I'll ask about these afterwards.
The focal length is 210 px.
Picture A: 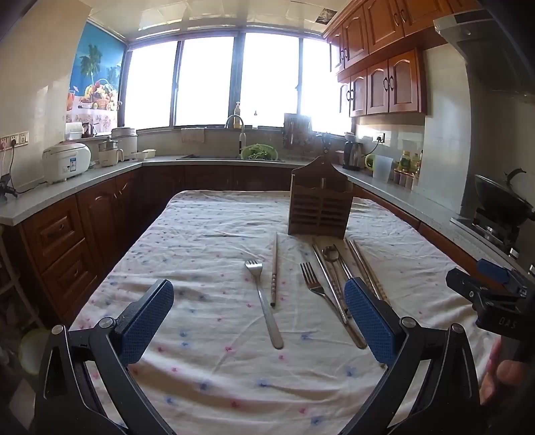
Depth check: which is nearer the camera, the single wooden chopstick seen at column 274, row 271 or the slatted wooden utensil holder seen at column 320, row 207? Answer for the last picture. The nearer one is the single wooden chopstick.
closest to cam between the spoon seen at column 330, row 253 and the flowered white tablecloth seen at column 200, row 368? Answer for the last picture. The flowered white tablecloth is closest.
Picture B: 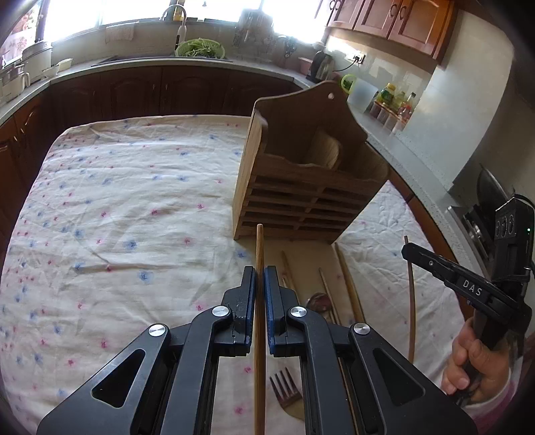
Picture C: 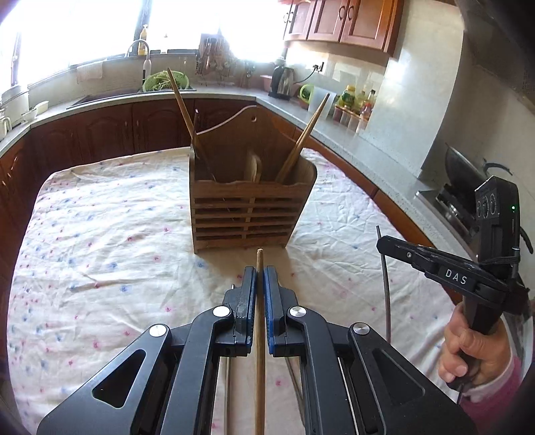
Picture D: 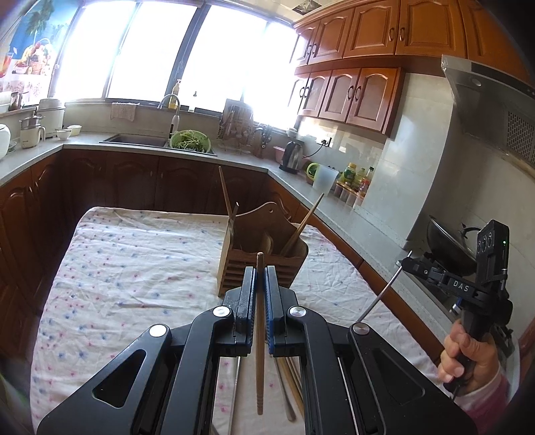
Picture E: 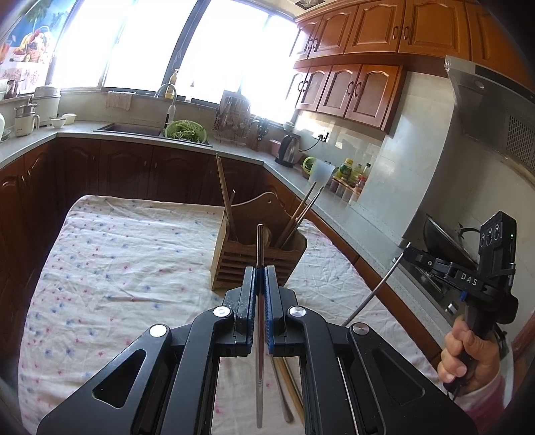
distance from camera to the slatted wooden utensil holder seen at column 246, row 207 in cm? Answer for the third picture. Around 24.3 cm.
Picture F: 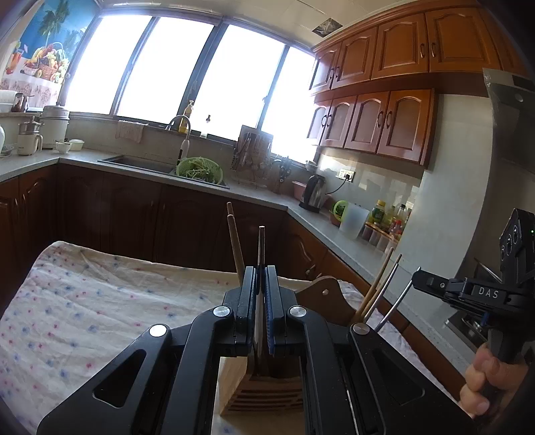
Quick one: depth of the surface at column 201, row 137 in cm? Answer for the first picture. The camera is 177.3 cm from the surface at column 201, row 137.
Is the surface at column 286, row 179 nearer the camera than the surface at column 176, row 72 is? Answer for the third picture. Yes
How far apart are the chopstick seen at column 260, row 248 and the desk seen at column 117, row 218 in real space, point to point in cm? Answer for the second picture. About 18.8 cm.
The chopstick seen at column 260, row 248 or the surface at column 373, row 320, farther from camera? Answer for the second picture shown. The surface at column 373, row 320 lies farther out.
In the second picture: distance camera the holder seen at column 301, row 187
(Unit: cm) Roughly 18.7 cm from the viewpoint.
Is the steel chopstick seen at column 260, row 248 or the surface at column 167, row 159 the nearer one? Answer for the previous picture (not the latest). It looks like the steel chopstick seen at column 260, row 248 is nearer.
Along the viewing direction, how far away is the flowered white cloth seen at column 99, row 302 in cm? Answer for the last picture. About 23.8 cm.
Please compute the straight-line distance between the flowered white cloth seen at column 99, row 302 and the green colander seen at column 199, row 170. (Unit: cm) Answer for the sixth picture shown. It comes to 110.2 cm.
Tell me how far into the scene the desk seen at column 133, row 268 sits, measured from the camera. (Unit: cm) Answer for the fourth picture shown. The camera is 35.8 cm from the desk seen at column 133, row 268.
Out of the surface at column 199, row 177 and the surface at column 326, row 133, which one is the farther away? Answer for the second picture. I think the surface at column 199, row 177.
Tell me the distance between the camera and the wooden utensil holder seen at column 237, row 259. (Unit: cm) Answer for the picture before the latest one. I'd say 33.4 cm.
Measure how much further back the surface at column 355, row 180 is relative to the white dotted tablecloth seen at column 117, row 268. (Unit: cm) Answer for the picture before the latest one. Approximately 93.5 cm.
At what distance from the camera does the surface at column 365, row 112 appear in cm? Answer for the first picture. 129.1 cm from the camera.
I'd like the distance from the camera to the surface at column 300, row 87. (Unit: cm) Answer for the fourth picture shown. About 152.5 cm from the camera.
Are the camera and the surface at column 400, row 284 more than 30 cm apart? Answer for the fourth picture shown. Yes
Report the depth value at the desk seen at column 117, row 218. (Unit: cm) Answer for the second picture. I'd say 20.7 cm.
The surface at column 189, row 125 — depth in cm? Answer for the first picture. The depth is 191.3 cm.
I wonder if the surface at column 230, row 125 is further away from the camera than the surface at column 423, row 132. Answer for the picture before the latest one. Yes
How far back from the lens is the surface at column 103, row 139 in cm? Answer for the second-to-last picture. Approximately 87.3 cm.
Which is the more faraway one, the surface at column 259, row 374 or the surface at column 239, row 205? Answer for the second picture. The farther one is the surface at column 239, row 205.
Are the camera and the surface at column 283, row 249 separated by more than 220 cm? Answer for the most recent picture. No
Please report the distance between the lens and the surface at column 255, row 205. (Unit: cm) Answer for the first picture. Roughly 65.3 cm from the viewpoint.
